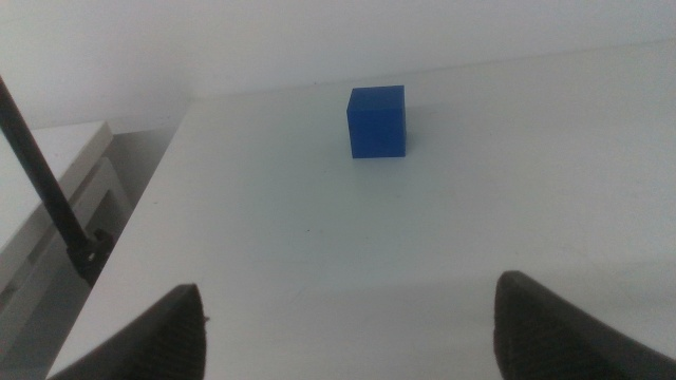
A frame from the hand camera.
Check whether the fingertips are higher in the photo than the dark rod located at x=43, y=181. No.
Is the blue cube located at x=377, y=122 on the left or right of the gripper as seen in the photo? Right.
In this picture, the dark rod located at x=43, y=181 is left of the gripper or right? Left.
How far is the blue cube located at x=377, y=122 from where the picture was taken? 40.9 cm.
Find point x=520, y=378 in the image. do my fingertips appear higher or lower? Higher.
